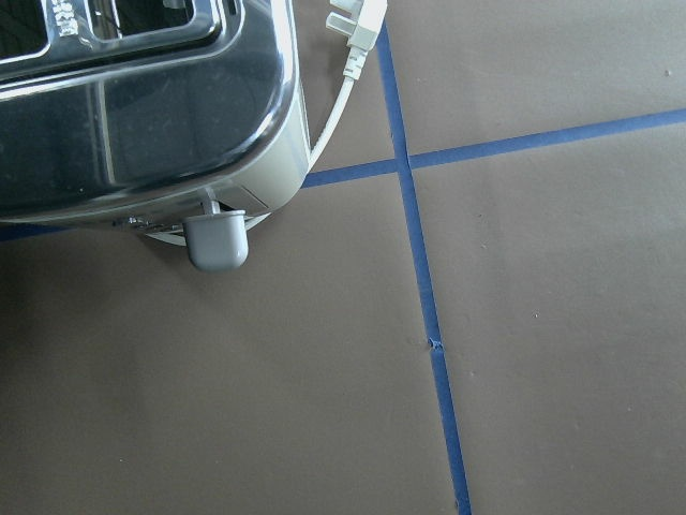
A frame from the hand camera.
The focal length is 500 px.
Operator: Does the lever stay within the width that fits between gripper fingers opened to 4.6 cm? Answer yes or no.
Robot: Yes
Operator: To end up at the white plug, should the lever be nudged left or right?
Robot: Right
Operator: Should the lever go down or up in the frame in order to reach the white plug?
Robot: Up
